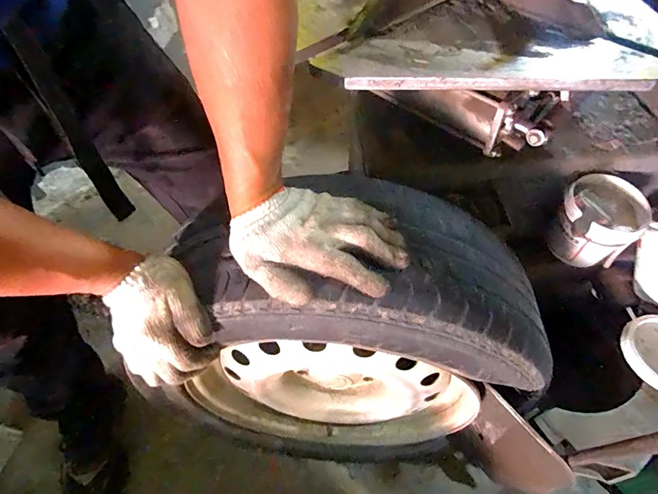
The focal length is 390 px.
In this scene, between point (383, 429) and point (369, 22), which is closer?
point (369, 22)

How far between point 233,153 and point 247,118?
41mm

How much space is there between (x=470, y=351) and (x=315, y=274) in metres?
0.184

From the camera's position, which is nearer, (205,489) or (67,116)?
(67,116)

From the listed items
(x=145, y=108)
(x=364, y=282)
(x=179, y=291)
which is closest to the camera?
(x=364, y=282)

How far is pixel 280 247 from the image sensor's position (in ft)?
1.195

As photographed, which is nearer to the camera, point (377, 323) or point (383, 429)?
point (377, 323)

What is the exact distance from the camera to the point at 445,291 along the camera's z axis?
0.400 m

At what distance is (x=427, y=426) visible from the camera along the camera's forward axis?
2.265 ft

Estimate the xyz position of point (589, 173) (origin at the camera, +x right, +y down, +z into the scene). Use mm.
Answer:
(434, -122, 620)

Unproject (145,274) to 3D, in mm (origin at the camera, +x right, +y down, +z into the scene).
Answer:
(-183, 28, 410)

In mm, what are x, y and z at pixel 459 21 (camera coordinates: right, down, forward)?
(168, -289, 490)

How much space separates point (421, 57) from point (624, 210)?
1.476 ft

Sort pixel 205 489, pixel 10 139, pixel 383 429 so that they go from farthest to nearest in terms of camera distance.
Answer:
1. pixel 205 489
2. pixel 383 429
3. pixel 10 139

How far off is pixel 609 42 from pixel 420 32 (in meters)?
0.231

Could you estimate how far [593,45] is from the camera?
452mm

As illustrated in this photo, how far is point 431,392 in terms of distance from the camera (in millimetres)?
576

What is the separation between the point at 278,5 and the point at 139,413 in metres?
0.916

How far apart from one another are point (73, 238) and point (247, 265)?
0.530ft

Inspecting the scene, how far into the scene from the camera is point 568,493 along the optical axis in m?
0.795

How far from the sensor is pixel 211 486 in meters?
0.868

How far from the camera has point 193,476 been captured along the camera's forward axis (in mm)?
878

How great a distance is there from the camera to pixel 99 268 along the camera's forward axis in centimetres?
39.1
